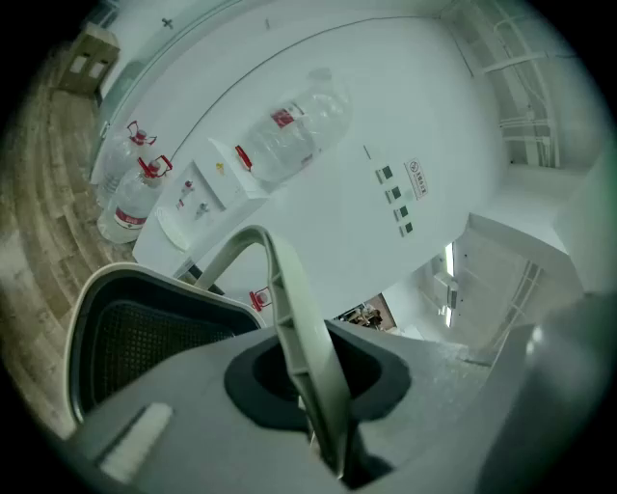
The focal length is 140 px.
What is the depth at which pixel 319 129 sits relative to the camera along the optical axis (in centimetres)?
41.9

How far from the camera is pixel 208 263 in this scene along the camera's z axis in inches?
33.12

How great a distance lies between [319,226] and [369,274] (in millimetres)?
494

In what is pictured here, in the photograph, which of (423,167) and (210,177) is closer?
(210,177)

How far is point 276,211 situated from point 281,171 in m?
0.254

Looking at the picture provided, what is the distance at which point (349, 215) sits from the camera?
30.94 inches

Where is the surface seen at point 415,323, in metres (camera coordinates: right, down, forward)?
(3.946, 2.858, 4.423)

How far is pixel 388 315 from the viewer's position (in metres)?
4.495

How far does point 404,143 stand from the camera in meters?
0.631

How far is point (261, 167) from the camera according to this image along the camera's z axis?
1.565 ft

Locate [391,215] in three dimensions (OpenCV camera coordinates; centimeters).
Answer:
(49.1, -19.5, 79.9)

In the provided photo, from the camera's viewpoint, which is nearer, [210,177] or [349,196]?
[210,177]

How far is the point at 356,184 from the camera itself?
0.721m

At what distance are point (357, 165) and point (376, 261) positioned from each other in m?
0.607

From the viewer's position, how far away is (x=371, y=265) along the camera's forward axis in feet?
3.040

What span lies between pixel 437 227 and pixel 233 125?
53.94 inches
